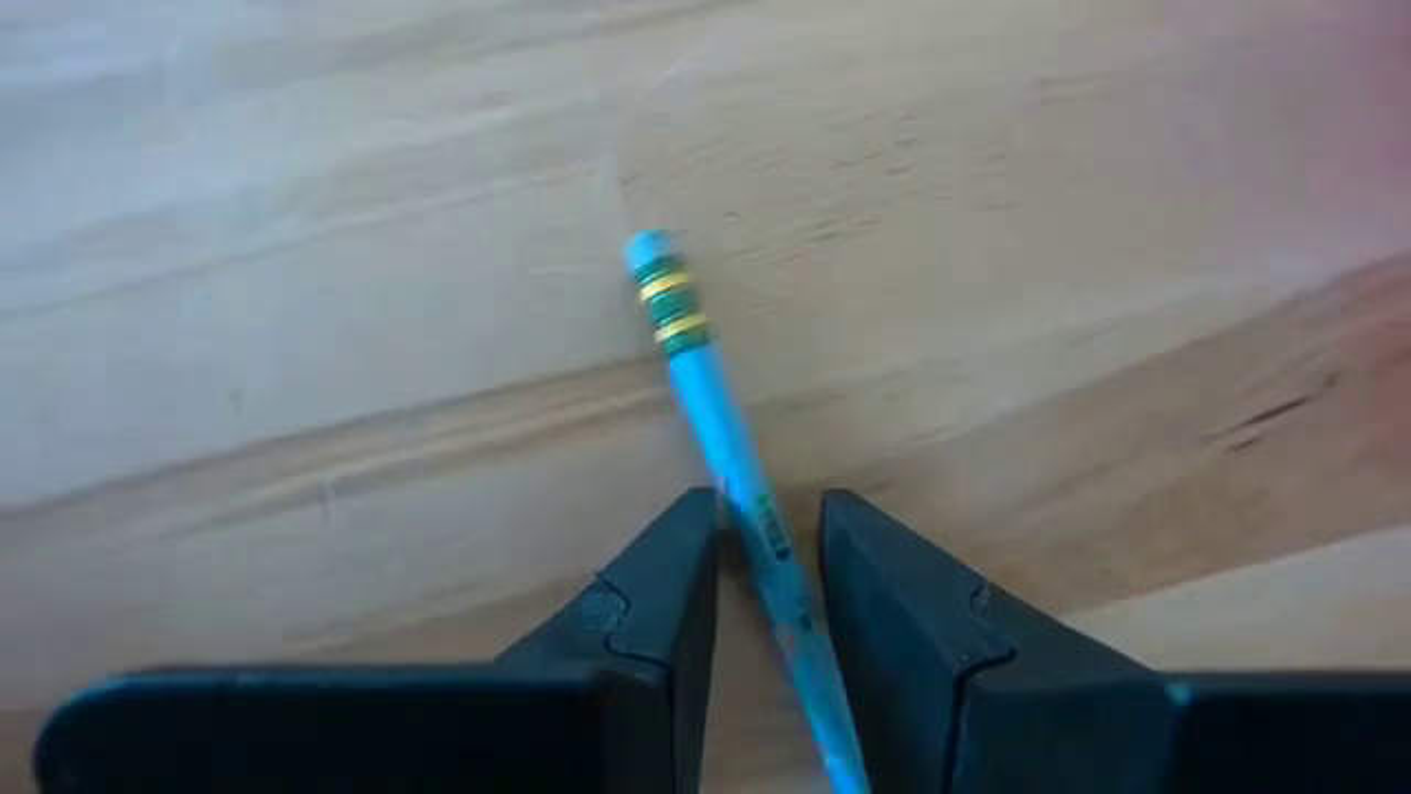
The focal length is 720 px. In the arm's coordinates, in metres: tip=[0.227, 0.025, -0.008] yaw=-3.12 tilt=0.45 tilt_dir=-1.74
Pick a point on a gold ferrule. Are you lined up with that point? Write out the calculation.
Gold ferrule: at (680, 327)
Where the gripper would land: (776, 526)
Error right in the image ≈ -0.015 m
Error up in the image ≈ 0.029 m
Image right, in the arm's axes = (cos(yaw), sin(yaw)) = (cos(-3.12), sin(-3.12)) = (-1.000, -0.022)
Image up, in the arm's axes = (-sin(yaw), cos(yaw)) = (0.022, -1.000)
Move = error right × image right + error up × image up = -0.015 × (-1.000, -0.022) + 0.029 × (0.022, -1.000) = (0.016, -0.029) m
New position = tip + move = (0.227, 0.025) + (0.016, -0.029) = (0.243, -0.004) m
Length of the move = √(0.016² + (-0.029)²) = 0.033 m
Lined up (within 0.02 m)? 0.033 ≥ 0.02, so no
